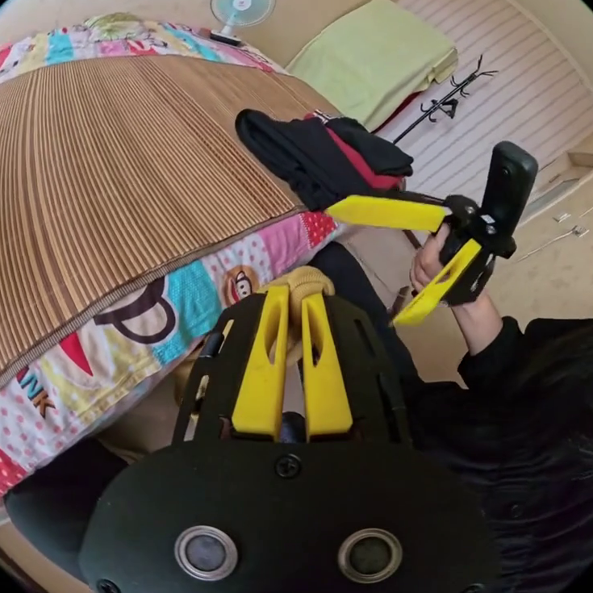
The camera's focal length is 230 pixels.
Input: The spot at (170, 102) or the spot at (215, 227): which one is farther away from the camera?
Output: the spot at (170, 102)
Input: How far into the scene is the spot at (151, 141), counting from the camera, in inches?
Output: approximately 11.3 inches
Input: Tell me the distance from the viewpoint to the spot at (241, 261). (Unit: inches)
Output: approximately 12.4 inches
